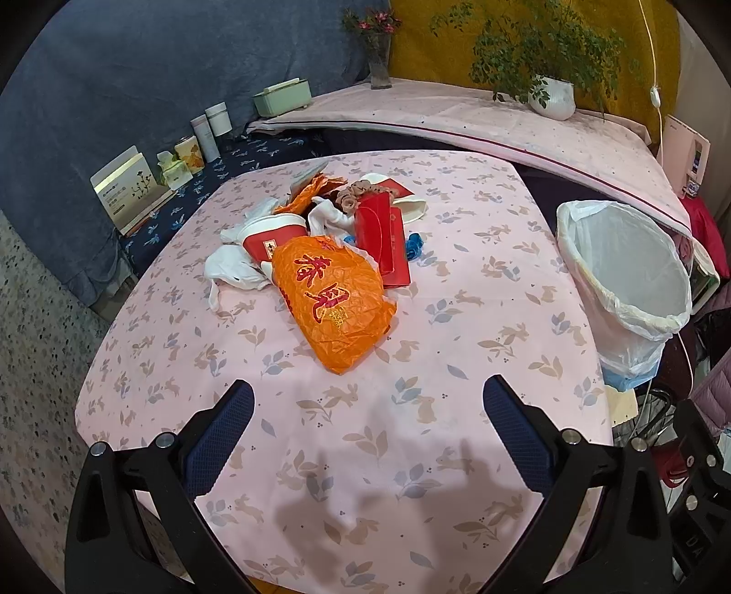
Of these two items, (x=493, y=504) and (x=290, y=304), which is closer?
(x=493, y=504)

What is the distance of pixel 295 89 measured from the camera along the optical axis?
1134 mm

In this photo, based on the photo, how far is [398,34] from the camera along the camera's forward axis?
1250 millimetres

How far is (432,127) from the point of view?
2.120ft

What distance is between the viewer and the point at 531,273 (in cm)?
33.6

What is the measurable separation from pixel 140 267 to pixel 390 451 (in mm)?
951

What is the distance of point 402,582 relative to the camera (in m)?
0.181

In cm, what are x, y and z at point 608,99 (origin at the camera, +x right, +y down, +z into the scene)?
(96.8, -82.9, 82.1)

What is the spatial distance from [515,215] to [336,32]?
1.660 m

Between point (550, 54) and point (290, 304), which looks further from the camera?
point (550, 54)

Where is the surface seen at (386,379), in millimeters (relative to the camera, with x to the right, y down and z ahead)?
(23, 59, 290)

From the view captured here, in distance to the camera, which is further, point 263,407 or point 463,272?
point 463,272

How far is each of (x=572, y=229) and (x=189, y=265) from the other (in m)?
0.632

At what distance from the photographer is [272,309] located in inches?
15.04

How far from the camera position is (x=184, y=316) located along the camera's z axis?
419 millimetres

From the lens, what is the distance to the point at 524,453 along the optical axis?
0.078 meters

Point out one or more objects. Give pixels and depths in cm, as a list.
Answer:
- red packet (382,240): 34.2 cm
- worktop (457,457): 23.4 cm
- paper cup (270,236): 43.6 cm
- orange bag (332,303): 30.3 cm

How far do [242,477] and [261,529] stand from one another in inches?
1.96
